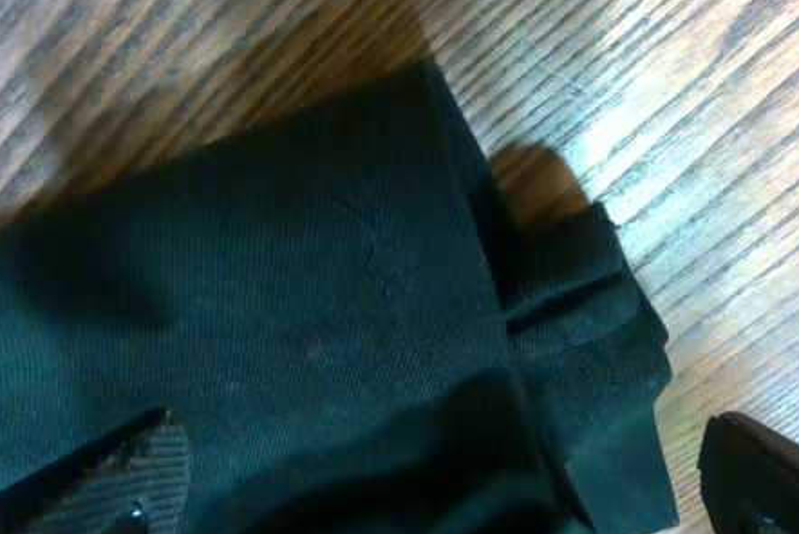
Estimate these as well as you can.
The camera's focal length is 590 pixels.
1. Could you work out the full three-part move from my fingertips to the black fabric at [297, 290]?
Left by 0.03 meters, then up by 0.01 meters, then forward by 0.02 meters.
